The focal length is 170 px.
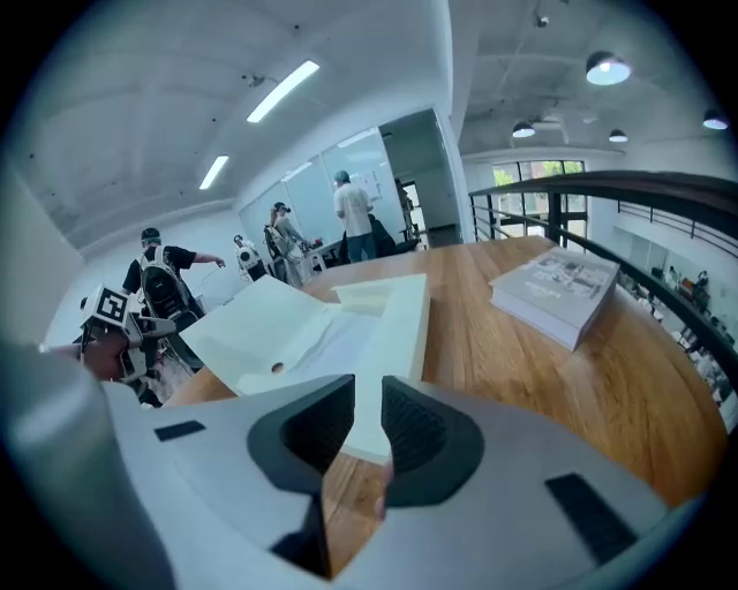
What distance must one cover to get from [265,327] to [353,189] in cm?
211.0

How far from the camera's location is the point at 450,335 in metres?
0.253

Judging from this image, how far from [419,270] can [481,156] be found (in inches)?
220.02

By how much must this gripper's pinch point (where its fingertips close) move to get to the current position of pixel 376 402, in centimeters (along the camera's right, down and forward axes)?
(1.4, 4.5, 2.9)

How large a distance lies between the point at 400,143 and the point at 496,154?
8.987 feet

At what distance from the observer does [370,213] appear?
2.748 metres

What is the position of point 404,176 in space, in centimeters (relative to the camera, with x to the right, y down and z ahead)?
(113.0, -360.2, 487.8)

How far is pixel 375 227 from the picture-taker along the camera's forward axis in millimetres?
2680

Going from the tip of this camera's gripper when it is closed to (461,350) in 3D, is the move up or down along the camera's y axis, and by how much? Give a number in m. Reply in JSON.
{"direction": "down", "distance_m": 0.033}

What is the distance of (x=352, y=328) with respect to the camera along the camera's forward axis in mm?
356

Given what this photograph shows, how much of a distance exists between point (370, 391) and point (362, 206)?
7.495 feet

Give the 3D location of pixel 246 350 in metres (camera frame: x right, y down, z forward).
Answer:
(-0.269, 0.134, 0.324)

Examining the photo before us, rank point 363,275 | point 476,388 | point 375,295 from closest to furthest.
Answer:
point 476,388
point 375,295
point 363,275

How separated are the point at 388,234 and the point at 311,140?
7.545 ft

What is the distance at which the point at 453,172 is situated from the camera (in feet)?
6.801

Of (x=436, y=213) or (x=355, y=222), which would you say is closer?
(x=355, y=222)

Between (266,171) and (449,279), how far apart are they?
4505 millimetres

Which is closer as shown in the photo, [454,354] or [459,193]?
[454,354]

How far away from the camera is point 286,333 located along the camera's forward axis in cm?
39.9

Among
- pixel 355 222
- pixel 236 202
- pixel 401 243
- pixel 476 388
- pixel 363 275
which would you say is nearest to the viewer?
pixel 476 388

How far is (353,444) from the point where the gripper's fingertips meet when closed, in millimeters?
64

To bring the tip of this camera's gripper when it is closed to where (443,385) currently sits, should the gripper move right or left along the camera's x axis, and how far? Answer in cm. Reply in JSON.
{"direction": "right", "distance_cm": 9.8}

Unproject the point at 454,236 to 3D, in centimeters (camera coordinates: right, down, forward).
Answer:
(223.4, -138.3, 411.5)

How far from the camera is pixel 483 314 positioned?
10.45 inches

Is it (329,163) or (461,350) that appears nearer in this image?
(461,350)

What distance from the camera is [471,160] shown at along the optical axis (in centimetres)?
390.6

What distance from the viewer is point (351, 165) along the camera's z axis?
2.544 meters
